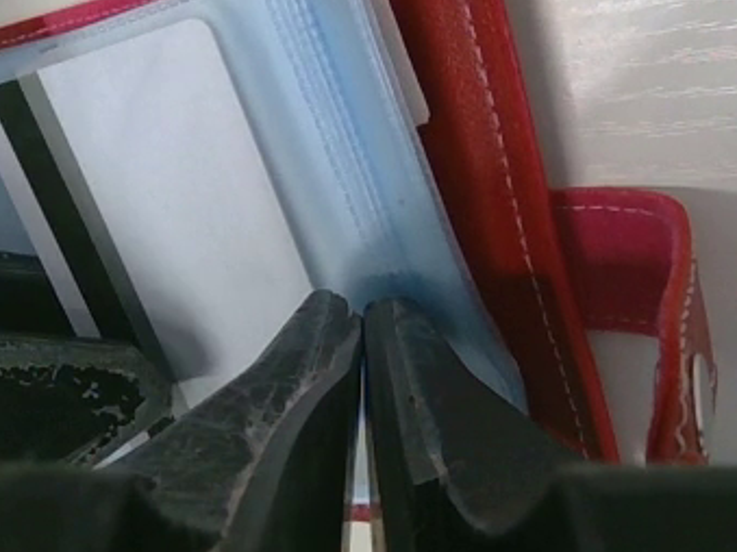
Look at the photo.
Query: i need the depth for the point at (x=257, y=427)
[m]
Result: I'd say 0.090 m.
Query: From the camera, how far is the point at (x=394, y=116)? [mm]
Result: Roughly 129 mm.
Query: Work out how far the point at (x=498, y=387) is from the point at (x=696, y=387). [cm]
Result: Estimated: 3.3 cm.
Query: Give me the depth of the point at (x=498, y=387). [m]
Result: It's 0.139 m away.
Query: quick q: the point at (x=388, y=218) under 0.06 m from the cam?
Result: No.
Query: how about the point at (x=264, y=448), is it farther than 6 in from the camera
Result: No.
